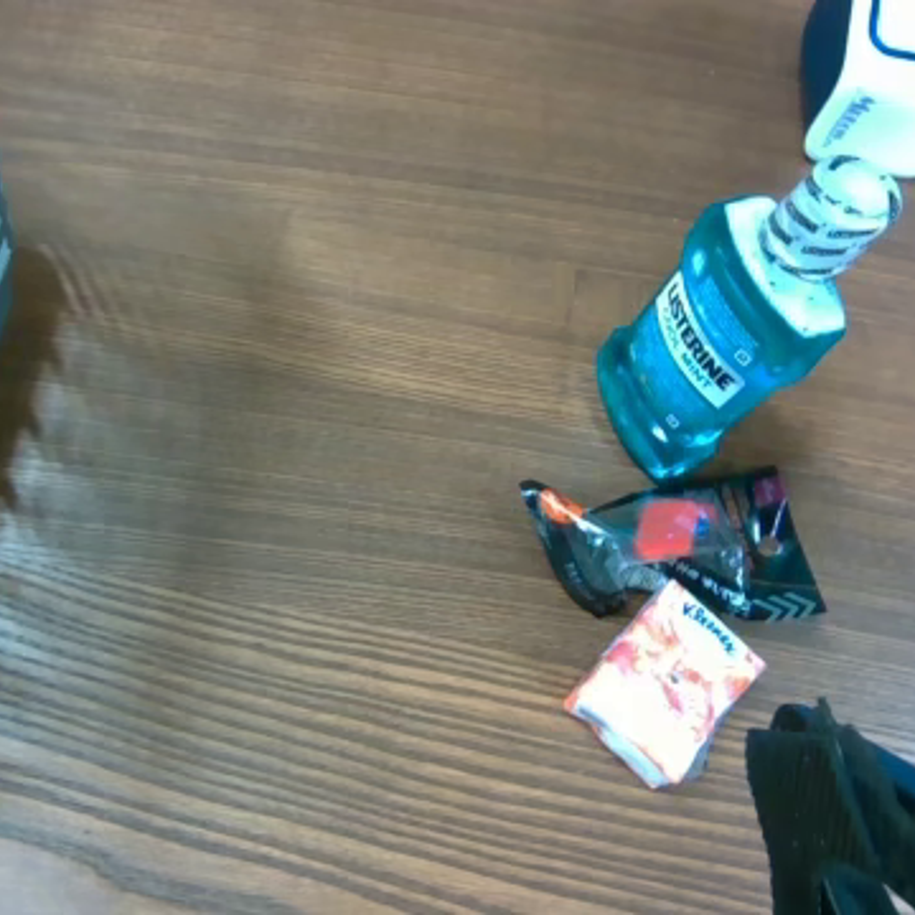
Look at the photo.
Tell me whether the mouthwash bottle at column 740, row 321 is left or right of the end effector. Reply in plain English.
Answer: To grasp the mouthwash bottle at column 740, row 321, the jaws have to slide right.
In the direction the gripper is pointing, how far off is the packet at column 667, row 682? Reply in plain English.
Answer: Ignoring sideways offset, the packet at column 667, row 682 is ahead of the fingertips along the approach axis by 0.199m.
Which side of the fingers is the packet at column 667, row 682 on, and how far over? Reply in plain English.
Answer: Laterally, the packet at column 667, row 682 lies away from the gripper tips by 0.133m to the right.
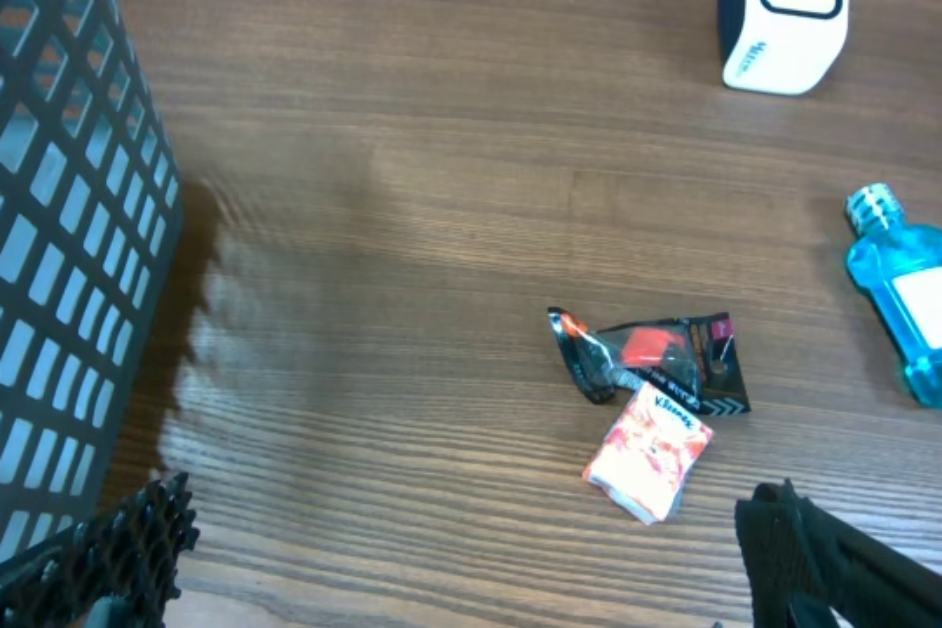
Tell me whether the packet at column 674, row 351 is left or right of the end effector. Reply in plain English.
Answer: To grasp the packet at column 674, row 351, the jaws have to slide right.
In the direction the gripper is pointing, how far off is the packet at column 674, row 351? Reply in plain English.
Answer: Ignoring sideways offset, the packet at column 674, row 351 is ahead of the fingertips along the approach axis by 0.264m.
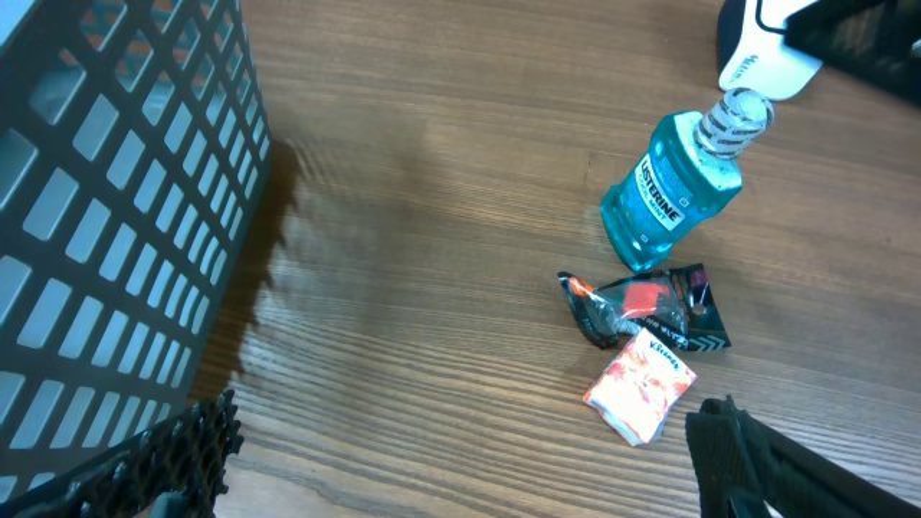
Tell me whether the mouthwash bottle at column 682, row 182 is left or right of the end effector. Reply in plain English.
Answer: To grasp the mouthwash bottle at column 682, row 182, the jaws have to slide right.
In the direction the gripper is pointing, how far off is the packet at column 659, row 301? Reply in plain English.
Answer: Ignoring sideways offset, the packet at column 659, row 301 is ahead of the fingertips along the approach axis by 0.258m.
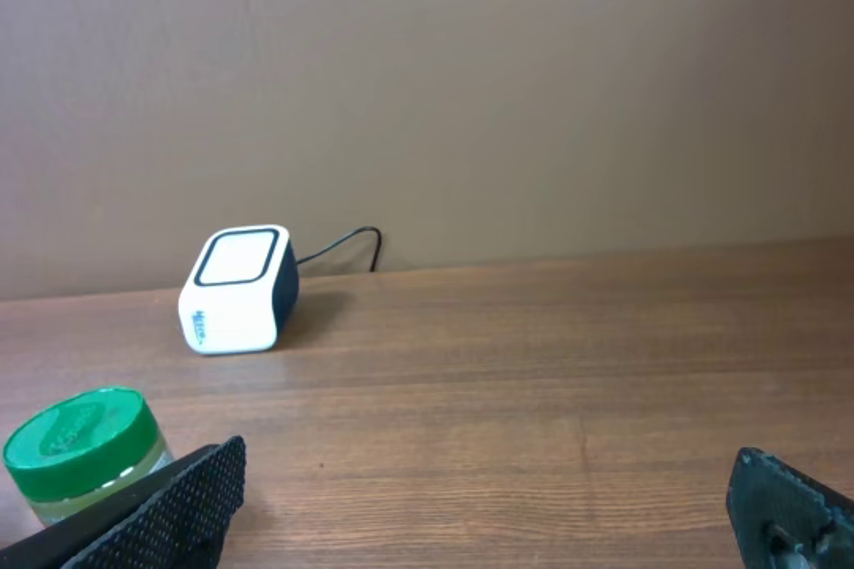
Tell me whether the round green lid at column 87, row 437 is left or right of the end effector. Reply in plain English.
Answer: To grasp the round green lid at column 87, row 437, the jaws have to slide left.
In the direction the gripper is pointing, how far off is the round green lid at column 87, row 437? Reply in plain English.
Answer: Ignoring sideways offset, the round green lid at column 87, row 437 is ahead of the fingertips along the approach axis by 0.135m.
